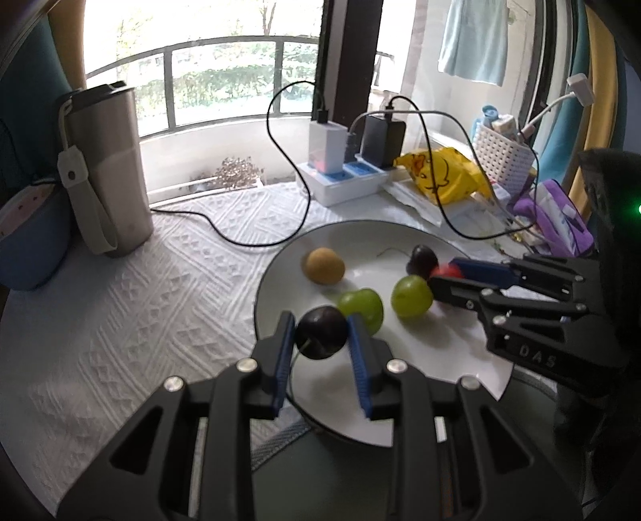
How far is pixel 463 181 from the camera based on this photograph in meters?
0.25

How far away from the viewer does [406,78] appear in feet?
5.05

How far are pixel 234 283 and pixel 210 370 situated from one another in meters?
0.07

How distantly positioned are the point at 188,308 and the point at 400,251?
7.05 inches

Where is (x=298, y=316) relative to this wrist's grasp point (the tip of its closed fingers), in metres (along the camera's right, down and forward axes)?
(-0.013, 0.003, 0.027)

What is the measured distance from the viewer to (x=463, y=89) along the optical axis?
126.2cm

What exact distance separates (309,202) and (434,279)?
152 millimetres

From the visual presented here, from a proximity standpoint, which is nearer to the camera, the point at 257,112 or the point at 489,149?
the point at 489,149

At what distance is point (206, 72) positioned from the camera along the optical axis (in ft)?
3.83

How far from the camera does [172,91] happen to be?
3.682ft

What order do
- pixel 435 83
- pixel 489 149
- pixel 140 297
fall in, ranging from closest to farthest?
pixel 140 297, pixel 489 149, pixel 435 83

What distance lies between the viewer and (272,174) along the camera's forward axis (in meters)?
1.73

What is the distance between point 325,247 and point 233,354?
0.10m

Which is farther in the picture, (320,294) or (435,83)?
(435,83)

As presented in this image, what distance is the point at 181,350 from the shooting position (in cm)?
13.7

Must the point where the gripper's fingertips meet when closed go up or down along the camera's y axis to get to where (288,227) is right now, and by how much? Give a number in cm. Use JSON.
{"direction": "up", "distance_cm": 6.5}

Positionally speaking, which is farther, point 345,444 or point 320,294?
point 320,294

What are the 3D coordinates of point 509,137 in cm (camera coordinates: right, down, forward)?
(30.8, -19.5, 26.8)

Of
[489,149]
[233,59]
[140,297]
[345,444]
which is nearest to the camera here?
[345,444]

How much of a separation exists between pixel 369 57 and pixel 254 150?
4.800ft

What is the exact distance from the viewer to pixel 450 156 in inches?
11.47

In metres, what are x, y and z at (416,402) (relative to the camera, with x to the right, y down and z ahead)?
(0.029, 0.043, 0.060)

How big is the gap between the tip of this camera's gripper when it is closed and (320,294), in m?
0.05

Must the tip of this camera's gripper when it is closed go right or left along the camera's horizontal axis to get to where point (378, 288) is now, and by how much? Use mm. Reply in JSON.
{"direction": "right", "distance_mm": 47}

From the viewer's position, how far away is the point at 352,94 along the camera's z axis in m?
0.31

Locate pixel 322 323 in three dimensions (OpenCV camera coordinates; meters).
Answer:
(0.002, 0.031, 0.114)

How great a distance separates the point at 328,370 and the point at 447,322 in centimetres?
9.6
